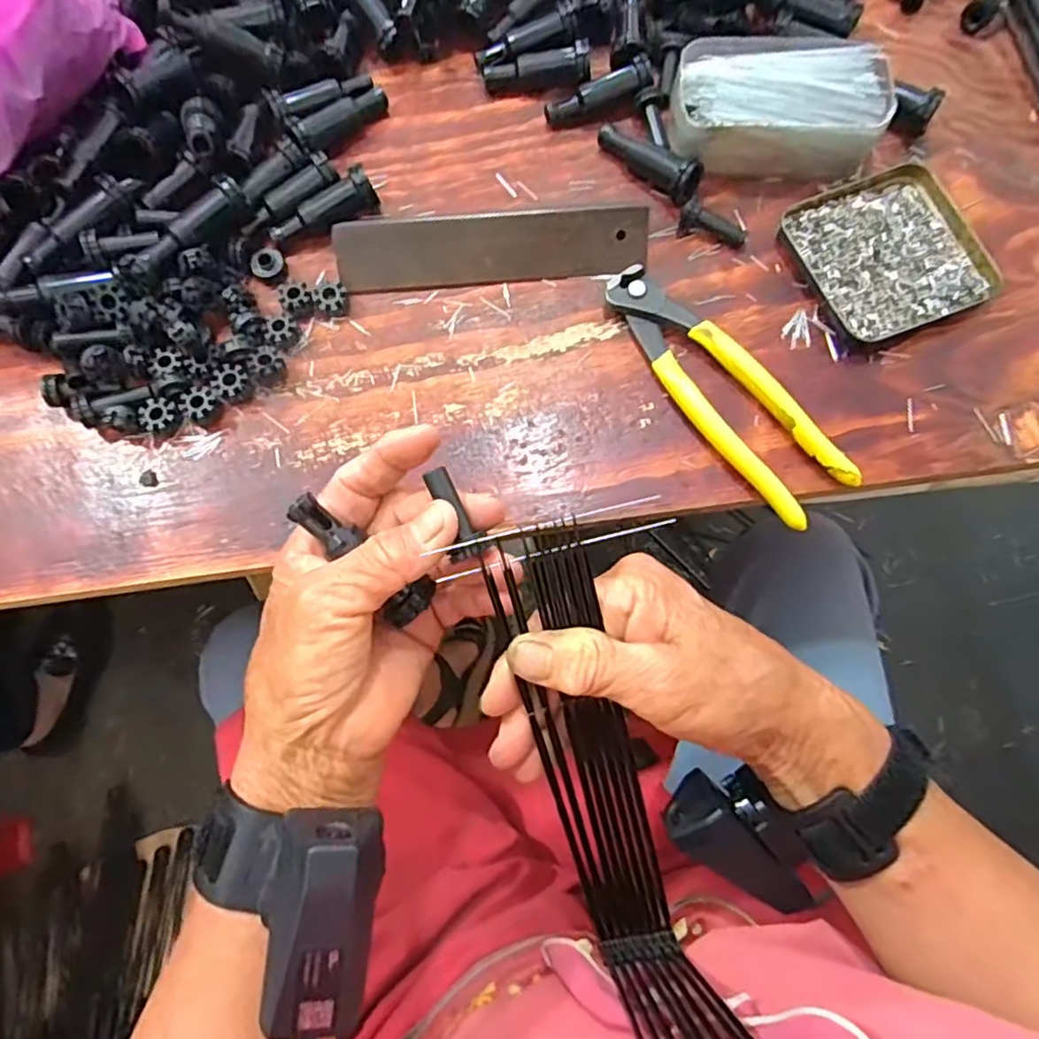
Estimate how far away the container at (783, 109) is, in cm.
37.9
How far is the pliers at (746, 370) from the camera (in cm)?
34.5
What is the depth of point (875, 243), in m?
0.36
